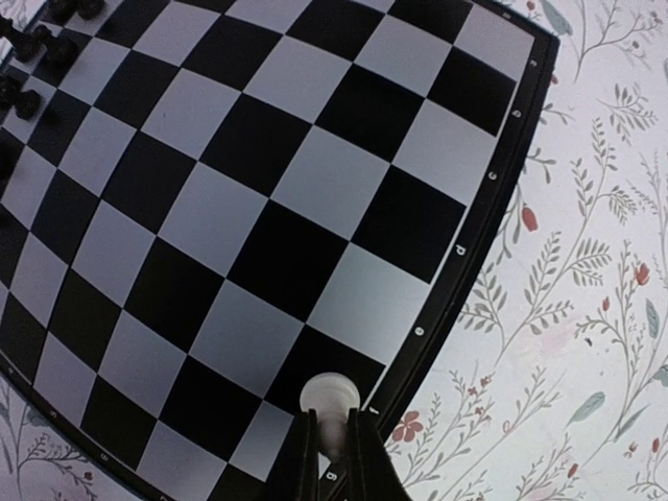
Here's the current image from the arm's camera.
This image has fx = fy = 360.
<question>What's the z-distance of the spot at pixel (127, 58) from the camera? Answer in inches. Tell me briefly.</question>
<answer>The depth is 5 inches.</answer>
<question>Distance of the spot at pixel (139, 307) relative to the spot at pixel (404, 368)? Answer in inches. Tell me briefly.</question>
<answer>That's roughly 4 inches.</answer>
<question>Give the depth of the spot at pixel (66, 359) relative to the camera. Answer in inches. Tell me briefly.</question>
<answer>Estimated at 5 inches.</answer>
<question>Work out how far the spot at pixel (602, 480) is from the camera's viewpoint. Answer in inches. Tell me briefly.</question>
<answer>About 5 inches.</answer>
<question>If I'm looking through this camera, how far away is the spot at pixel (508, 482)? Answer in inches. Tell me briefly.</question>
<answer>About 5 inches.</answer>
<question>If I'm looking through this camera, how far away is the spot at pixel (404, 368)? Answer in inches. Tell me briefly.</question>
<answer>It's 5 inches away.</answer>
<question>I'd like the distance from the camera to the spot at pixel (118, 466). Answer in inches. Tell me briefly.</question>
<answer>4 inches or so.</answer>
